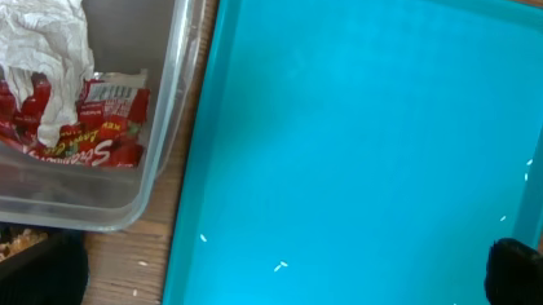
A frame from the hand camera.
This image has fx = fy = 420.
Give the along-axis distance from the fingertip plane to the red-and-white wrapper at x=95, y=124. In m, please.
=> 0.156 m
Does aligning the hand with the red-and-white wrapper at x=95, y=124 involve moving right? Yes or no?
=> No
